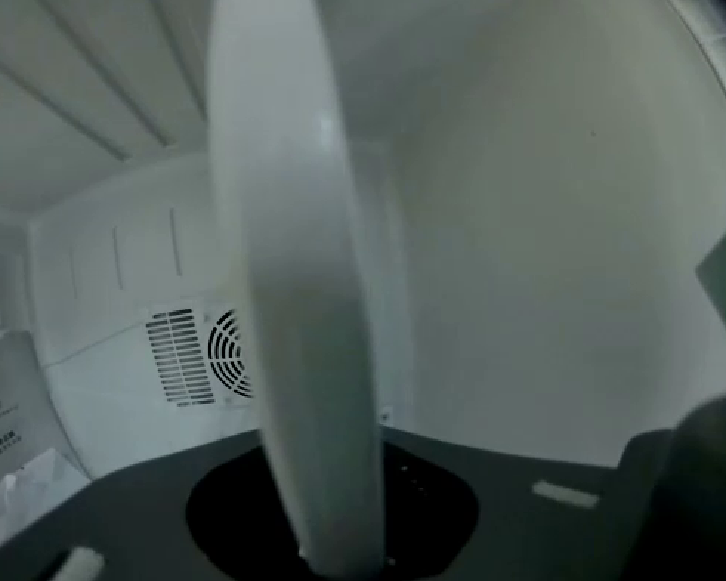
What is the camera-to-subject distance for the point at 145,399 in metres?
0.115

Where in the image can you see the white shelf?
(292, 286)

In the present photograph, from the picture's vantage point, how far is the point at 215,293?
0.133m

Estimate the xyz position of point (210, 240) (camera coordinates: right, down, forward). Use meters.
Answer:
(-0.102, -0.037, 0.131)

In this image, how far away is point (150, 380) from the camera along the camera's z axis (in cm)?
11.7

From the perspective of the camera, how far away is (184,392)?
0.410 ft

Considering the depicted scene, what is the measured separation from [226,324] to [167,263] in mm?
62

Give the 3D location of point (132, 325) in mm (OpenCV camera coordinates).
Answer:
(-170, 22, 113)

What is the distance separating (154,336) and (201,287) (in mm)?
55

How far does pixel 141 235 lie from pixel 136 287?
0.127 feet

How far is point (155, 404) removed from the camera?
0.386 feet

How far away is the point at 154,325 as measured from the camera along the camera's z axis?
0.119m

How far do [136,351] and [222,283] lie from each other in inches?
3.62

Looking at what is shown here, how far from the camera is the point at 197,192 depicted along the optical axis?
126mm

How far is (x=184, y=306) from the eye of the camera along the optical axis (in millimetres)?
126

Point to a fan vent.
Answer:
(204, 355)
